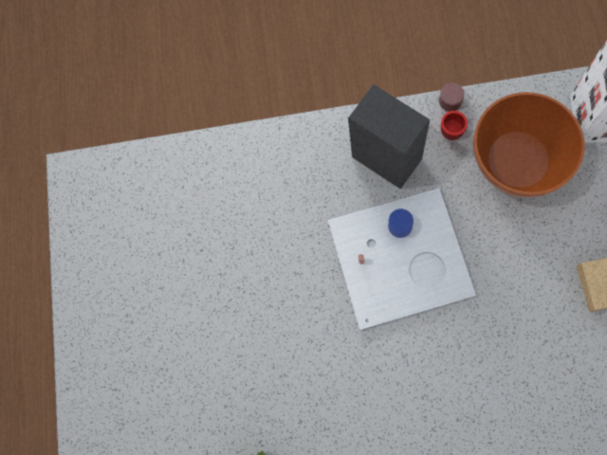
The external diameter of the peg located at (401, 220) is 31mm.
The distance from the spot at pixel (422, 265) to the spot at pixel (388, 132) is 182mm.
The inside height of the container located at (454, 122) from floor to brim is 19mm.
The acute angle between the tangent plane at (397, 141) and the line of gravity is 89 degrees.
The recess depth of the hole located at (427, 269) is 6mm.
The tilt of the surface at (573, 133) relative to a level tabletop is 79 degrees.
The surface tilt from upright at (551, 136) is 33 degrees.
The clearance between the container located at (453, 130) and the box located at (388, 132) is 40mm.
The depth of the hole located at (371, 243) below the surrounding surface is 8mm.
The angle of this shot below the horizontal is 74 degrees.
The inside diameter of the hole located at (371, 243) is 12mm.
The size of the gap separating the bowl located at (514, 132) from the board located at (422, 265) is 56mm.
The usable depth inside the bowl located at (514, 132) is 59mm.
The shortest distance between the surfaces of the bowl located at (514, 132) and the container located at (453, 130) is 20mm.
